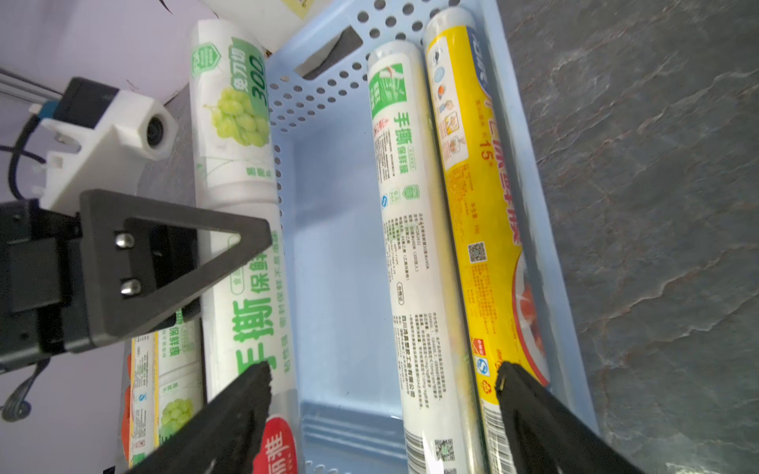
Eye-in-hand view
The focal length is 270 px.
- In the camera on the hand, the light-blue basket at (320, 114) is how much up or down from the gripper center line (inches)?
- 2.6 in up.
- Give the horizontal offset in the image from the fingertips to the light-blue basket at (320, 114). Answer in inches.
- 2.6 in to the left.
- Which horizontal and vertical shift centers the end effector on the green badge at (206, 56) (inches)?
- 4.3 in to the left / 4.1 in up.
